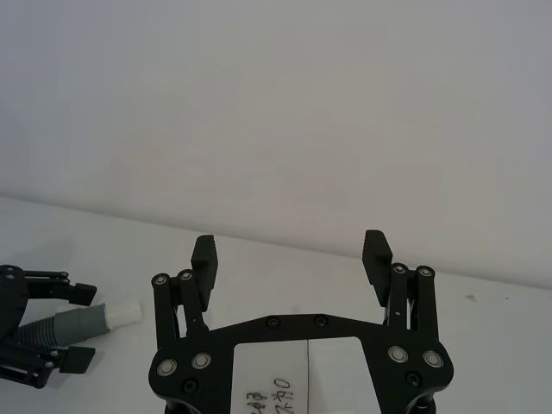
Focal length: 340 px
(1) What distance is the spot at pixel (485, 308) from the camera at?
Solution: I'd say 14 inches.
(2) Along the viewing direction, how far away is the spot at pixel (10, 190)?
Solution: Approximately 20 inches.
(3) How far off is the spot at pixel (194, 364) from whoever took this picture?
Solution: Around 4 inches.
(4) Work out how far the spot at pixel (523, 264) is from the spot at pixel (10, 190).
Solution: About 28 inches, straight-line.
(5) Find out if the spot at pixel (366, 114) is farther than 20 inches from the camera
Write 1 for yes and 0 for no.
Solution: 0
